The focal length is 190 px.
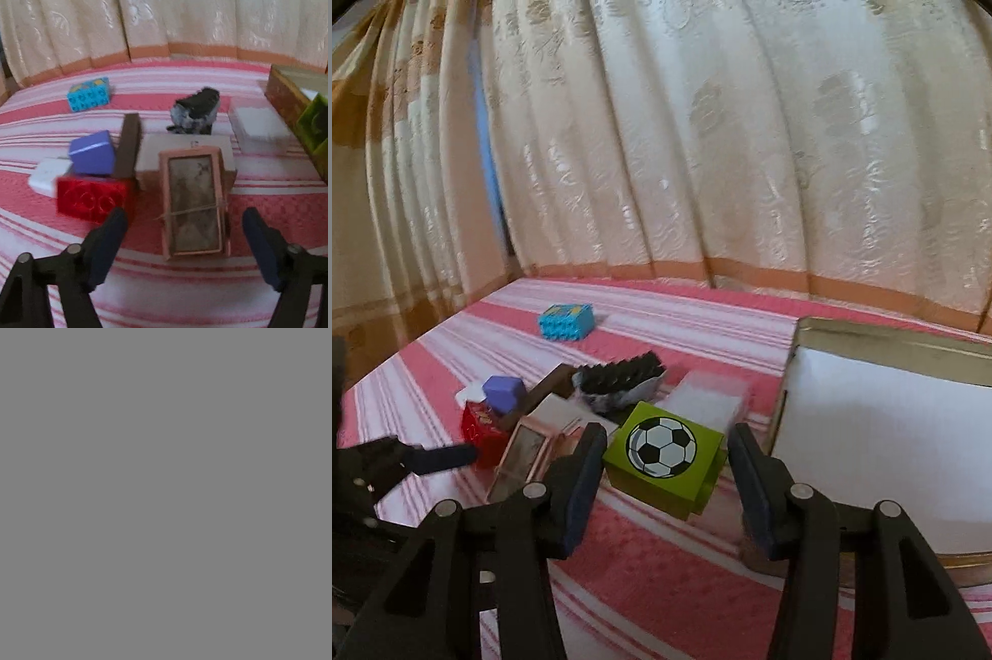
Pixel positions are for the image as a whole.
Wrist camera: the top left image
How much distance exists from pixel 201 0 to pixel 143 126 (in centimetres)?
30.3

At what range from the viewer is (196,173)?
0.126m

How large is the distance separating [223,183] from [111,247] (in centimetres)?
8.3

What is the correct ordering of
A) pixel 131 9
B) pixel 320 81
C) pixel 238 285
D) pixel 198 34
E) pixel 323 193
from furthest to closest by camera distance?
1. pixel 198 34
2. pixel 131 9
3. pixel 320 81
4. pixel 323 193
5. pixel 238 285

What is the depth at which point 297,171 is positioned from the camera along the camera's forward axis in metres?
0.162

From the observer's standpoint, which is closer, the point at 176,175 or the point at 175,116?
the point at 176,175

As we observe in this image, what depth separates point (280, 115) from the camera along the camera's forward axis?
224 mm

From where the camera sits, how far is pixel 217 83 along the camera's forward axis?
29.7 centimetres

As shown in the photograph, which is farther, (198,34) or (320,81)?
(198,34)

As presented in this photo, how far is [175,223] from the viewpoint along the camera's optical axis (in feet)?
0.394

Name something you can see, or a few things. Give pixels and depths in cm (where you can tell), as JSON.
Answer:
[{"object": "white flat box", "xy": [258, 128], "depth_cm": 17.5}, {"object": "tin box", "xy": [290, 94], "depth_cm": 18.9}, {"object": "red brick", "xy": [94, 197], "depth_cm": 13.0}, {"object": "green block", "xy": [312, 126]}, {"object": "dark brown bar", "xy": [129, 144], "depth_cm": 17.3}, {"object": "pink framed box", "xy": [195, 203], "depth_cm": 12.1}]

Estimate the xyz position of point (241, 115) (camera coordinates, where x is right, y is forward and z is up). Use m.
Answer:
(0.084, 0.192, 0.053)

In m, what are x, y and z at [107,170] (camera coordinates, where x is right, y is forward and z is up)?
(-0.052, 0.168, -0.006)

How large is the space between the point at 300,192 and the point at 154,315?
16.3cm

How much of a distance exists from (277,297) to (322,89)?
366mm

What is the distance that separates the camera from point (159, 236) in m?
0.138

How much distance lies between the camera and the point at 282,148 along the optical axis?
0.559 ft

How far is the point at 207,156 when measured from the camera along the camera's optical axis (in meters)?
0.128
